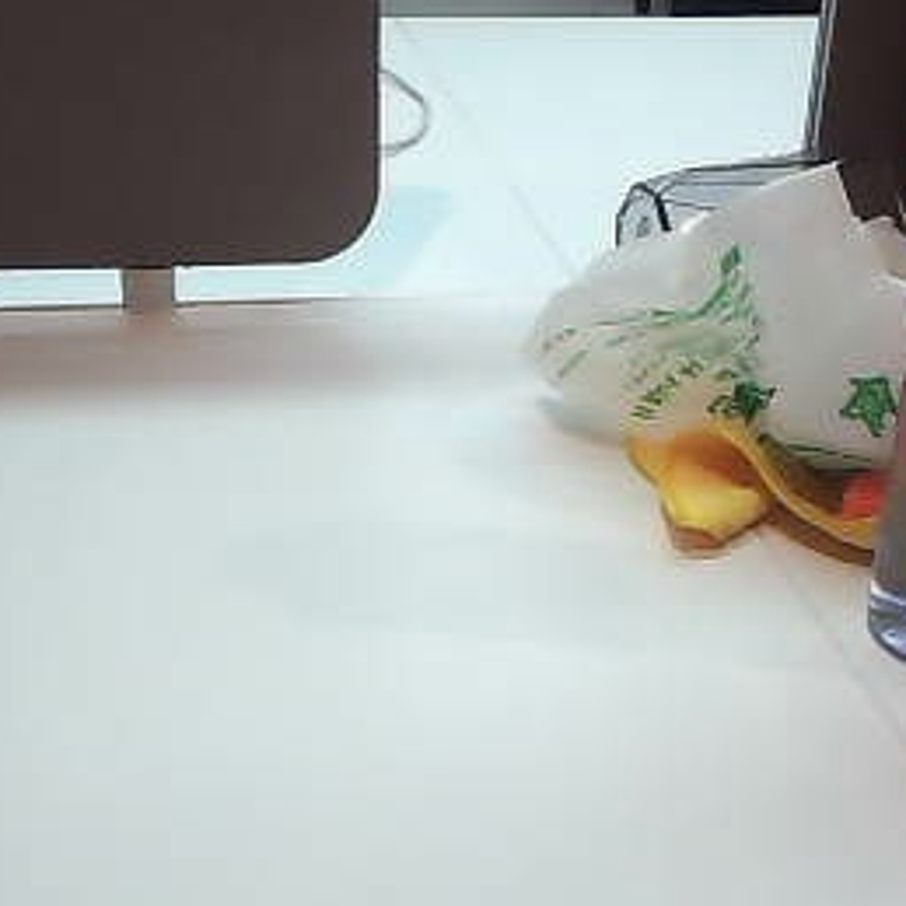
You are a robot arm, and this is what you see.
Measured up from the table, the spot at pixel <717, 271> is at 3 inches.
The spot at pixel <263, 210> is 2 inches above the table.
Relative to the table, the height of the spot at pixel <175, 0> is 5 inches.
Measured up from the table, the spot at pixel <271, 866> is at 0 inches.
